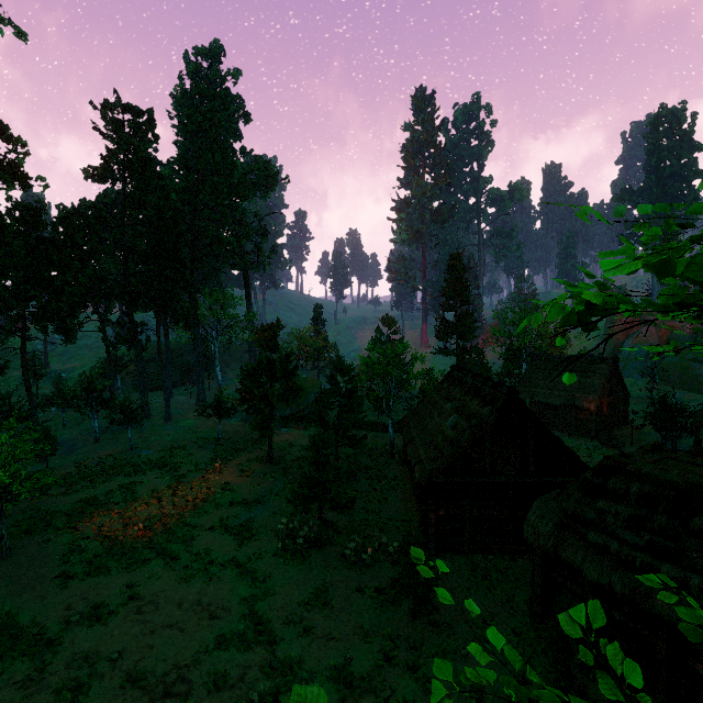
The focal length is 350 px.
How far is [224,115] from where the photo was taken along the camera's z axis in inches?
2208

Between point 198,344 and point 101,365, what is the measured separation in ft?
52.4

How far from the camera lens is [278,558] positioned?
17.5 metres

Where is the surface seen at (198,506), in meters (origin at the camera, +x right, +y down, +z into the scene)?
(-9.78, 9.92, 22.44)

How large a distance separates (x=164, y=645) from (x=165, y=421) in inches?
1257

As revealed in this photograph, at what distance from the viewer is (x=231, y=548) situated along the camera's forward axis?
18.2 metres

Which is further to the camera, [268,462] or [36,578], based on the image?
[268,462]

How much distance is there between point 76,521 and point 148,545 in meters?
4.65

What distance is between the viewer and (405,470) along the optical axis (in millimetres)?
27719

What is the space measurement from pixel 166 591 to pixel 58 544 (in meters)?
7.20

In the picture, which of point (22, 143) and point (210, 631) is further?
point (22, 143)

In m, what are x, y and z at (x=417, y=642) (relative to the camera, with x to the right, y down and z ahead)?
(2.40, 10.51, 12.71)

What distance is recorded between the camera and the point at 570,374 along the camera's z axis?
4164 mm

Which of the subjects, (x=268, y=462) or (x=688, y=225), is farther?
(x=268, y=462)

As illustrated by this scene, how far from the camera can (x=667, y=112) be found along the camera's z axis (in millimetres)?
73375

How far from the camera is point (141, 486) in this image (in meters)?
24.1

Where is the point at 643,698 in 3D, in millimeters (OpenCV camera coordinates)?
(2530, 3006, 3049)

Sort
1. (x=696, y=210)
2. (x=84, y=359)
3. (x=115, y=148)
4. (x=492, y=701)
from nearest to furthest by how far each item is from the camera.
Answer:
(x=696, y=210) → (x=492, y=701) → (x=115, y=148) → (x=84, y=359)

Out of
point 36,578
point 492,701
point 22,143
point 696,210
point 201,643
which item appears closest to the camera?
point 696,210

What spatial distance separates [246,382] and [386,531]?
14161 millimetres

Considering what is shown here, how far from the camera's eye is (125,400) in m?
32.5

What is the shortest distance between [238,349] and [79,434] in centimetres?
3804

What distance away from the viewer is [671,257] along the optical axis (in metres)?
2.69
